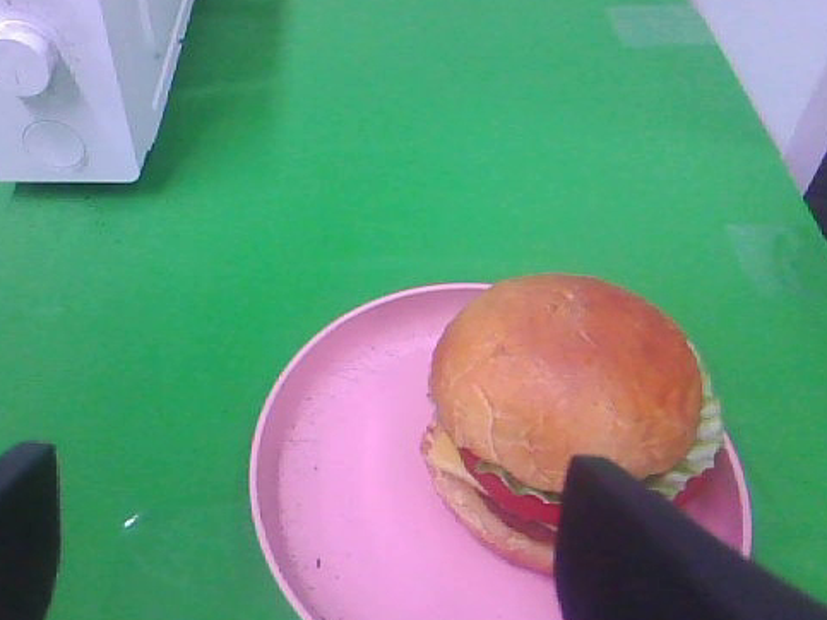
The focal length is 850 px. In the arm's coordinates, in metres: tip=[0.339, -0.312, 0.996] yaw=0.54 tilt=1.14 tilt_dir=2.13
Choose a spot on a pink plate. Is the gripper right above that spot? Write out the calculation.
Pink plate: pixel (343, 531)
Where the gripper would land: below the image
Gap right in the image ≈ 0.003 m
Gap up in the image ≈ 0.132 m
Image right, in the arm's axes = (cos(yaw), sin(yaw)) = (cos(0.54), sin(0.54)) = (0.858, 0.514)
Image up, in the arm's axes = (-sin(yaw), cos(yaw)) = (-0.514, 0.858)
Move = gap right × image right + gap up × image up = 0.003 × (0.858, 0.514) + 0.132 × (-0.514, 0.858) = (-0.065, 0.115) m
Goal = tip + move = (0.339, -0.312) + (-0.065, 0.115) = (0.274, -0.197) m
Length of the move = √((-0.065)² + 0.115²) = 0.132 m
Lined up (within 0.02 m)? 0.132 ≥ 0.02, so no
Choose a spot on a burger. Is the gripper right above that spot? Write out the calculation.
Burger: pixel (565, 411)
Where the gripper would land: below the image
Gap right in the image ≈ 0.084 m
Gap up in the image ≈ 0.130 m
Image right, in the arm's axes = (cos(yaw), sin(yaw)) = (cos(0.54), sin(0.54)) = (0.858, 0.514)
Image up, in the arm's axes = (-sin(yaw), cos(yaw)) = (-0.514, 0.858)
Move = gap right × image right + gap up × image up = 0.084 × (0.858, 0.514) + 0.130 × (-0.514, 0.858) = (0.005, 0.155) m
Goal = tip + move = (0.339, -0.312) + (0.005, 0.155) = (0.344, -0.157) m
Length of the move = √(0.005² + 0.155²) = 0.155 m
Lined up (within 0.02 m)? 0.155 ≥ 0.02, so no
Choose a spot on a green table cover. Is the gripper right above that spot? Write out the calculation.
Green table cover: pixel (283, 163)
Where the gripper would land: below the image
Gap right in the image ≈ -0.026 m
Gap up in the image ≈ 0.386 m
Image right, in the arm's axes = (cos(yaw), sin(yaw)) = (cos(0.54), sin(0.54)) = (0.858, 0.514)
Image up, in the arm's axes = (-sin(yaw), cos(yaw)) = (-0.514, 0.858)
Move = gap right × image right + gap up × image up = -0.026 × (0.858, 0.514) + 0.386 × (-0.514, 0.858) = (-0.221, 0.318) m
Goal = tip + move = (0.339, -0.312) + (-0.221, 0.318) = (0.118, 0.006) m
Length of the move = √((-0.221)² + 0.318²) = 0.387 m
Lined up (within 0.02 m)? 0.387 ≥ 0.02, so no
